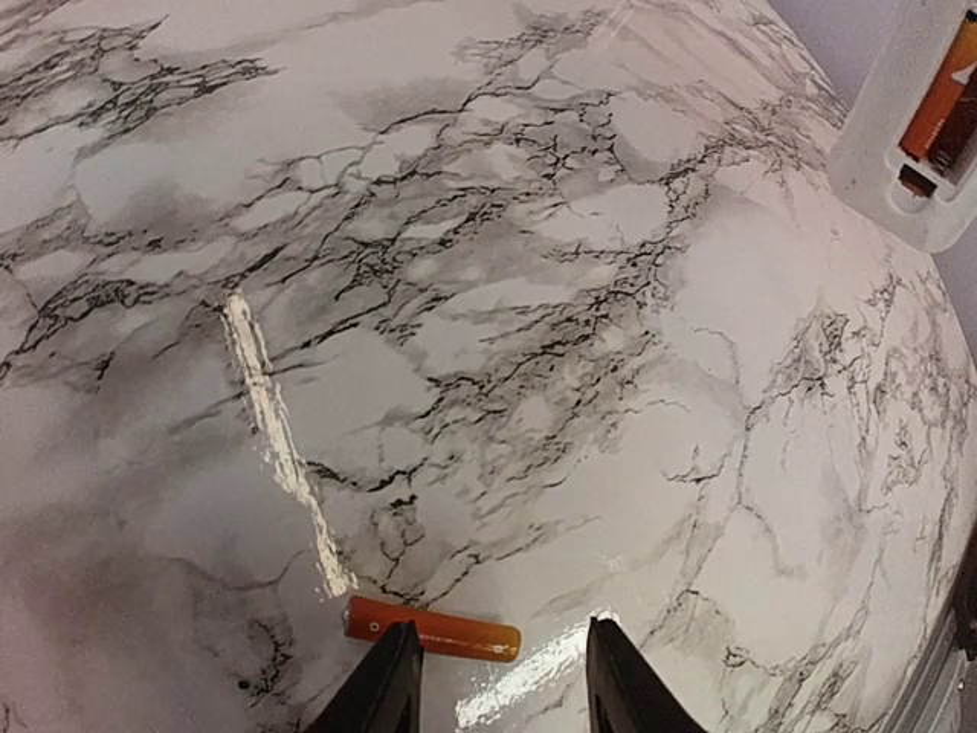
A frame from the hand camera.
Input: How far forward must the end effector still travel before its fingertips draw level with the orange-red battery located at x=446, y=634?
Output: I'd say 1.5 cm.
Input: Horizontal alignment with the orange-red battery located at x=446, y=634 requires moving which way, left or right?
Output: Left!
